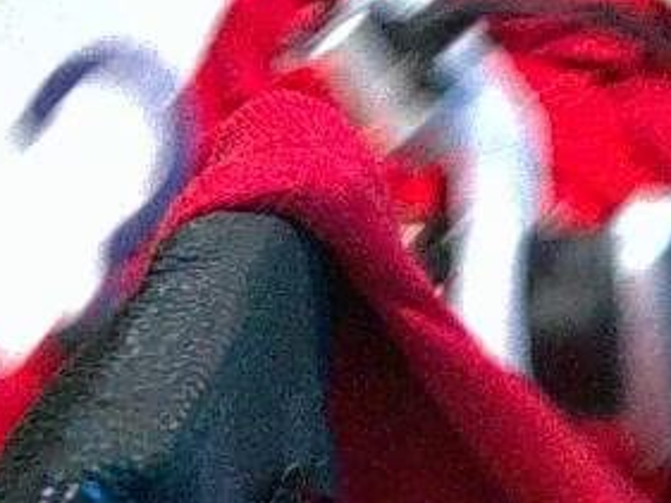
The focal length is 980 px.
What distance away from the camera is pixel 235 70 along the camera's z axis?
1.894 feet

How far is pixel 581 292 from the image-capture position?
9.34 inches

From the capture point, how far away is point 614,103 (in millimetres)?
541

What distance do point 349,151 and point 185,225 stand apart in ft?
0.054

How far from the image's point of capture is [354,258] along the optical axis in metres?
0.089

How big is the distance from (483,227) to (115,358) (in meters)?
0.183

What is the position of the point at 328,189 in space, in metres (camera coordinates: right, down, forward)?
(0.000, -0.005, 0.084)

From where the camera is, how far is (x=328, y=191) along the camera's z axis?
0.084m

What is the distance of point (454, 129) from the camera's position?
0.256 meters

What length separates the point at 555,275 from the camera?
0.240 meters

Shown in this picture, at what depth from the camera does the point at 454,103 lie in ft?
0.838

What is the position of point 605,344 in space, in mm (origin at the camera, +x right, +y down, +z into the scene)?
(66, 23, 236)

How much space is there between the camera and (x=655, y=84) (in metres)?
0.571

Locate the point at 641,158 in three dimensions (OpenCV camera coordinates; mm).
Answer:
(166, -49, 508)

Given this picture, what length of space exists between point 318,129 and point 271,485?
3.3 cm

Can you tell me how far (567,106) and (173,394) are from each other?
1.594 ft
